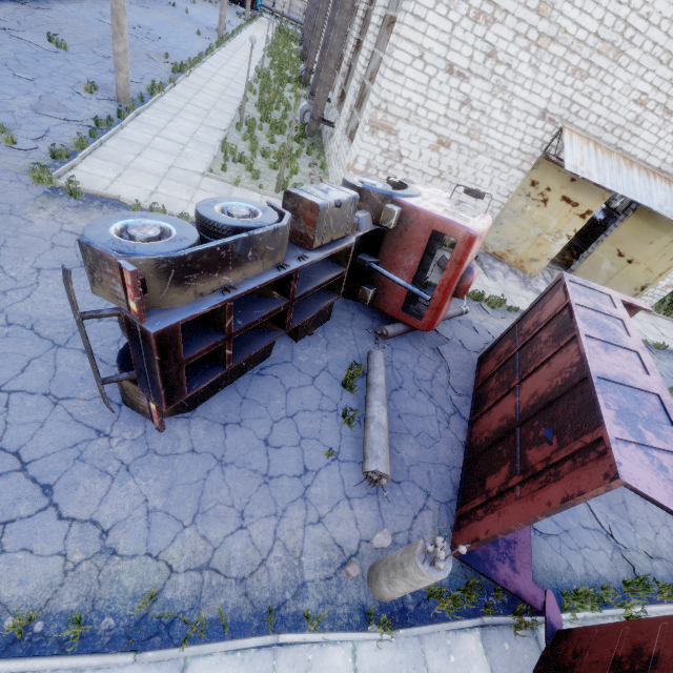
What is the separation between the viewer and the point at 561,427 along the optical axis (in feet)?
15.6

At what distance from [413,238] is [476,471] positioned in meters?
5.06

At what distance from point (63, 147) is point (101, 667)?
12070 millimetres

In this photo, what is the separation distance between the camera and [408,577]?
4023 millimetres

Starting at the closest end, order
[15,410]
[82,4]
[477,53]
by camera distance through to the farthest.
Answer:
[15,410]
[477,53]
[82,4]

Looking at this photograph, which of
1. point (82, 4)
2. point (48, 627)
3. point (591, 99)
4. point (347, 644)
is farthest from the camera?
point (82, 4)

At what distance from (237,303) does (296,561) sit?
394 cm

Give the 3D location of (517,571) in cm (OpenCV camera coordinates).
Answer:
(301, 390, 558)

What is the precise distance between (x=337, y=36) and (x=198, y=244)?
15.2 meters

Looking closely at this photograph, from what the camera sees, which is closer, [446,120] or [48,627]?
[48,627]

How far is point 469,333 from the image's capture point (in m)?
10.4

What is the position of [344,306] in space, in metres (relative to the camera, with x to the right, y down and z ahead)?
(0.21, -0.81, 9.15)

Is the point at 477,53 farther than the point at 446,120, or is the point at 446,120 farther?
the point at 446,120

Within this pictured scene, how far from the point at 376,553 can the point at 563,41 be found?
47.3 ft

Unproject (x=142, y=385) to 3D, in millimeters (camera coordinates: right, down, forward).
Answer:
(-2676, 674, 4641)

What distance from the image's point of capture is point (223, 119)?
52.3 feet

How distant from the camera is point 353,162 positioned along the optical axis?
39.3 feet

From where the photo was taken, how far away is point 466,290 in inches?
319

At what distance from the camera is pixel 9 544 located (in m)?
3.83

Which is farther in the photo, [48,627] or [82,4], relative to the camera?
[82,4]

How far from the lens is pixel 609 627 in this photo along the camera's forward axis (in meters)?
4.46

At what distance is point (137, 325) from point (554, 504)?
17.6 feet

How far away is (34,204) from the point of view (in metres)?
7.69
